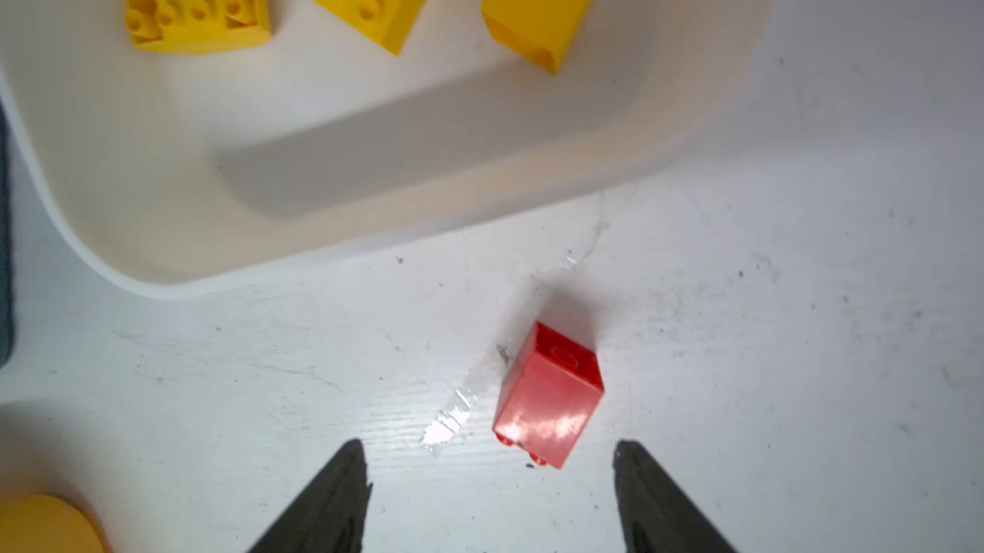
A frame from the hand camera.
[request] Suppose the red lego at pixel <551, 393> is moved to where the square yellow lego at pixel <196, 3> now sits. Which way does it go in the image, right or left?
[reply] left
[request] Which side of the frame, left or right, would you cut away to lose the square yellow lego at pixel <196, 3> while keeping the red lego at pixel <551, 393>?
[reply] left
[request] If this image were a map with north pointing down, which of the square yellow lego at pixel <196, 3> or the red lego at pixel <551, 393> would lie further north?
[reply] the red lego
